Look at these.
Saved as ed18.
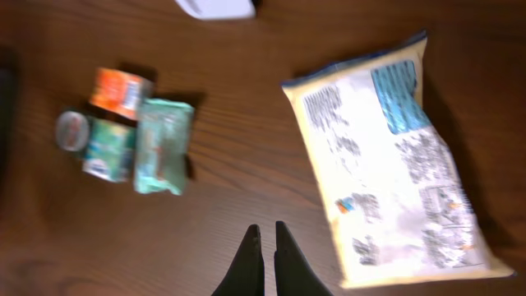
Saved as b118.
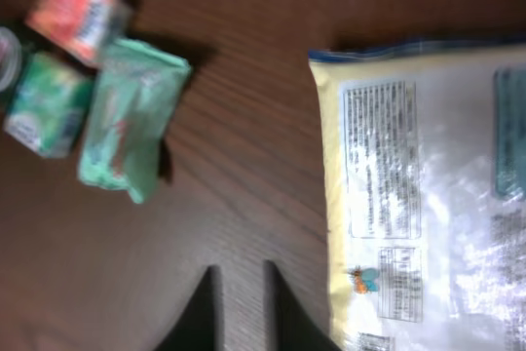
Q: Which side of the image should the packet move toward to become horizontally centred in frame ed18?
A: Left
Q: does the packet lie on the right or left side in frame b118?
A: Left
